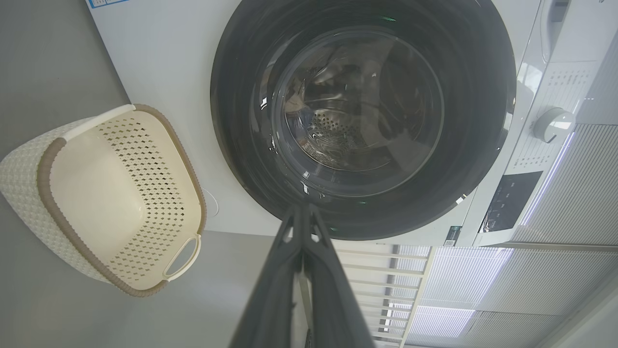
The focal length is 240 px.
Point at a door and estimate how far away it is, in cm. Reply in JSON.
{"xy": [241, 121], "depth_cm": 41.8}
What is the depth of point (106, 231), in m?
0.460
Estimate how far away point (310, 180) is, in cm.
52.5
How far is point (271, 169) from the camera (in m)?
0.484
